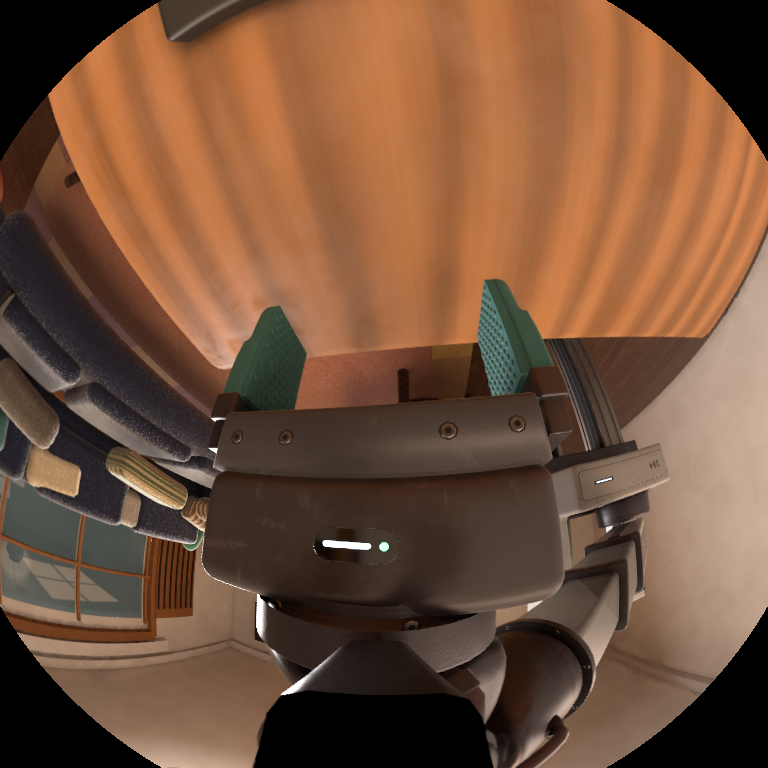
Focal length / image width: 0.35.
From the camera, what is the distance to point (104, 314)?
104.3cm

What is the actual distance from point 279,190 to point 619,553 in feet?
1.462

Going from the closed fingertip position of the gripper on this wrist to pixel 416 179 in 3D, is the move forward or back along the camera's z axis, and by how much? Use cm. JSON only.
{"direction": "back", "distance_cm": 2.7}

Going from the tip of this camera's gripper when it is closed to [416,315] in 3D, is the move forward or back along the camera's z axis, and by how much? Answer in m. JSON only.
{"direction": "forward", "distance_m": 0.049}

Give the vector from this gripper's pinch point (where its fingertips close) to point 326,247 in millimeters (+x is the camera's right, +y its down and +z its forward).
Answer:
(-32, -44, 6)

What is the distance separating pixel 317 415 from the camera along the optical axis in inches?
2.82

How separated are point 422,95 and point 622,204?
12.6 centimetres

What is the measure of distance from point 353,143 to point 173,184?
10.3cm

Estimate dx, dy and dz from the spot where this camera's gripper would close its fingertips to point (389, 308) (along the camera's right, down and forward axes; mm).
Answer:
(4, -18, 44)

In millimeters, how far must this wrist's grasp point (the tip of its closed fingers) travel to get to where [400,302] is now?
46

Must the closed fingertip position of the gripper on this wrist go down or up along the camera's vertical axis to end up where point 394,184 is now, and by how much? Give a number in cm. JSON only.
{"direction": "up", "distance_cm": 6.4}

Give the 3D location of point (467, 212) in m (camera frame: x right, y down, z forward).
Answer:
(0.043, -0.088, 0.113)

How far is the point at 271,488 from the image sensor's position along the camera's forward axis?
0.061 m

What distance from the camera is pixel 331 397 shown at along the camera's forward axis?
1.812 metres

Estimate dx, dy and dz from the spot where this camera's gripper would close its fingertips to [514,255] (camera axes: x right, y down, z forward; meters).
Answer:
(0.077, -0.043, 0.004)

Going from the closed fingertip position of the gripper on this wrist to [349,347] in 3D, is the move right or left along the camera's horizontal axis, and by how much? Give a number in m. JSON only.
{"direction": "left", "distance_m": 0.026}

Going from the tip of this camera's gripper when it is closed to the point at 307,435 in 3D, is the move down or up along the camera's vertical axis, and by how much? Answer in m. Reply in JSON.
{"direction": "down", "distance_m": 0.046}

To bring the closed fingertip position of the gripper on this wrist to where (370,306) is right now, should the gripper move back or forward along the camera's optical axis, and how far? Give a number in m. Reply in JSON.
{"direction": "forward", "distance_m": 0.043}

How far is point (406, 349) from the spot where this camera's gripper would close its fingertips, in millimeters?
1278

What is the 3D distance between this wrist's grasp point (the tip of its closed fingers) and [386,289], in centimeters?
4.1
